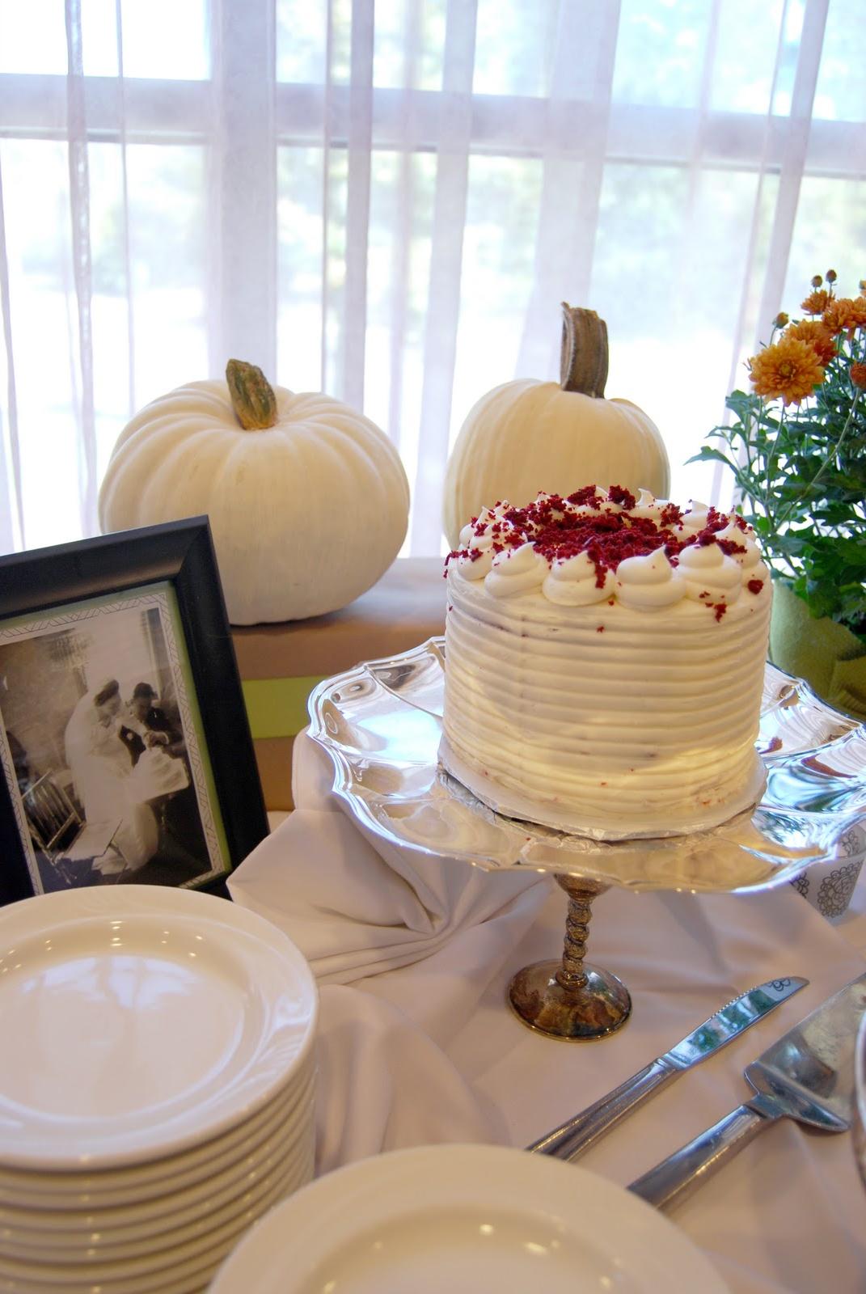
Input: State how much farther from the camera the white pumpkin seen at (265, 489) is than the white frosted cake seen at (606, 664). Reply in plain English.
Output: It's 27.6cm farther away.
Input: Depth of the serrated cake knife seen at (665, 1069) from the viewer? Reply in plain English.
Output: The camera is 88.8cm from the serrated cake knife seen at (665, 1069).
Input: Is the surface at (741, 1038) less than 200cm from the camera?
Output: yep
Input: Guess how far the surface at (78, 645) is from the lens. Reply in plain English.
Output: The depth is 97.8cm.
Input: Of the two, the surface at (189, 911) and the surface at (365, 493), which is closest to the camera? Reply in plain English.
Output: The surface at (189, 911) sits closer.
